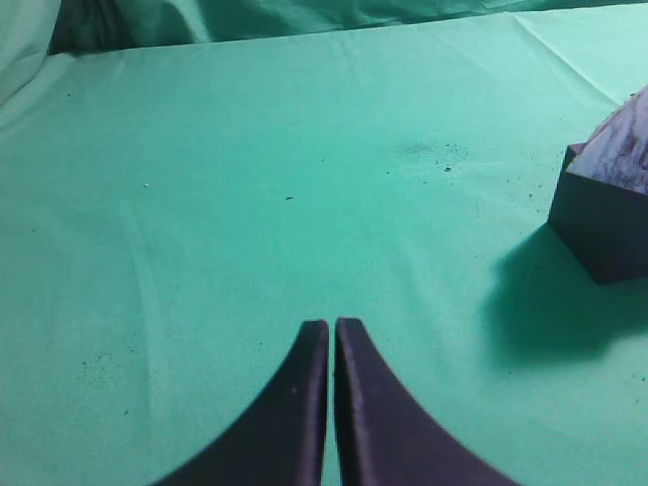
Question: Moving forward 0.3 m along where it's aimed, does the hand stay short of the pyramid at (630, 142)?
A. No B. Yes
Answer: A

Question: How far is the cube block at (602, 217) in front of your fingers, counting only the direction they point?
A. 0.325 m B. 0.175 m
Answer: B

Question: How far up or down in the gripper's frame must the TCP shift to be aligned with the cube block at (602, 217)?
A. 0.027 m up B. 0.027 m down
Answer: B

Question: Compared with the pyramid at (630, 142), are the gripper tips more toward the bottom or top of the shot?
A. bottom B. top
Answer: A

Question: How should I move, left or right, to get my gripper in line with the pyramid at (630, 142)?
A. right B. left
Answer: A

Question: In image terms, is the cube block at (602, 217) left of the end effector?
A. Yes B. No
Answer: B

